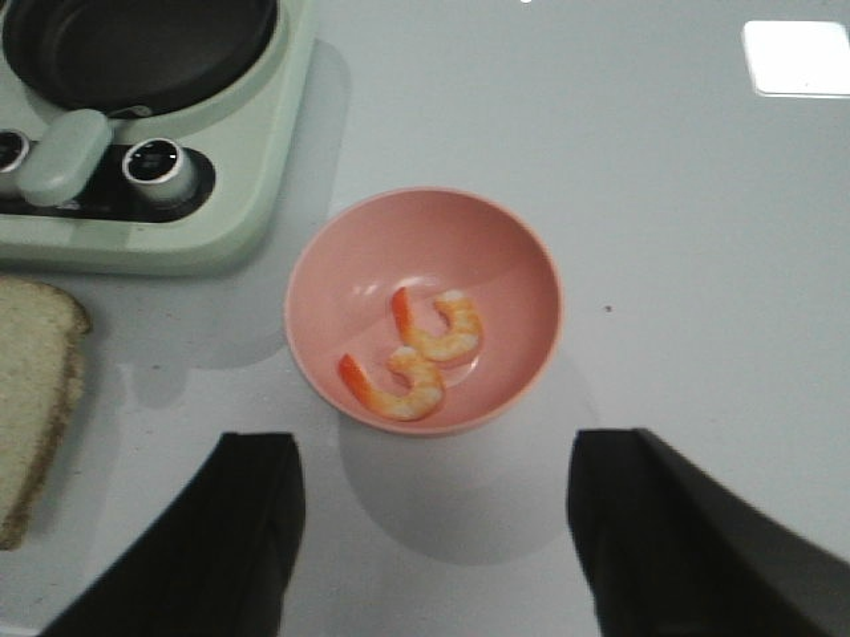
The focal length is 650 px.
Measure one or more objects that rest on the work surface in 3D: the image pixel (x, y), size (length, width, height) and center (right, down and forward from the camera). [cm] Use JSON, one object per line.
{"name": "pink bowl", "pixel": [429, 240], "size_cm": [13.0, 11.8, 5.7], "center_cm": [0.1, -0.2, 34.0]}

